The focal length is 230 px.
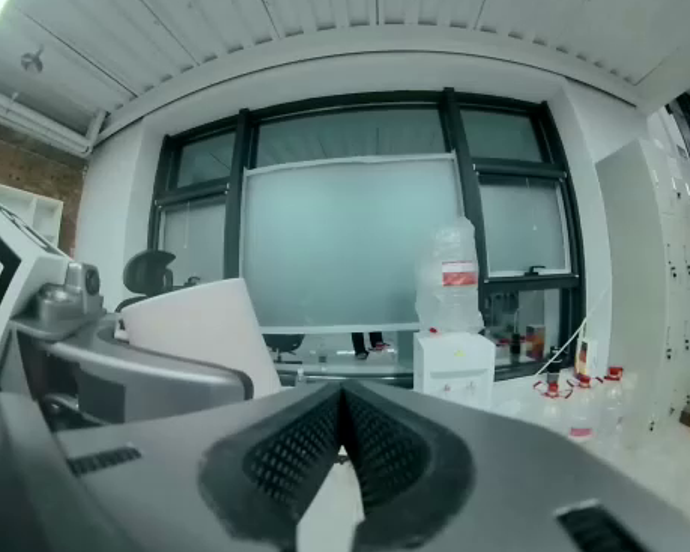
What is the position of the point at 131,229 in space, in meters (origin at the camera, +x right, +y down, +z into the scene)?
(-1.766, -0.379, 1.434)

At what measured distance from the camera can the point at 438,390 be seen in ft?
2.645

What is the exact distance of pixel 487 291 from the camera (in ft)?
4.282

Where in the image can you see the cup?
[191,325]

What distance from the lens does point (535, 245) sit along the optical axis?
132.9 centimetres

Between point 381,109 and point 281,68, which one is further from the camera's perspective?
point 381,109

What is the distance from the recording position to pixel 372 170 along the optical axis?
4.878 feet

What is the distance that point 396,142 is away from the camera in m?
1.554

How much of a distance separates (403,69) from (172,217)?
2206 mm

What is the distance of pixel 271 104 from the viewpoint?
1.539 m

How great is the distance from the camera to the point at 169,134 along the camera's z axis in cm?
166.3

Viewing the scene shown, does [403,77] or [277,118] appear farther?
[277,118]

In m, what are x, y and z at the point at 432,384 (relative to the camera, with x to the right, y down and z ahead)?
(0.340, 0.422, 0.811)

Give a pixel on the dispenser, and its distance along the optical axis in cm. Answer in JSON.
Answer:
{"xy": [454, 366], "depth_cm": 79.7}

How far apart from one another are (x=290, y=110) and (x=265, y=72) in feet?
1.197

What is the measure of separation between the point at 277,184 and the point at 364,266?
0.888 meters

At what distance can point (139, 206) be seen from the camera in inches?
58.69

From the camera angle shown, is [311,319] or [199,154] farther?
[199,154]

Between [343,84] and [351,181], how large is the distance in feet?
2.541
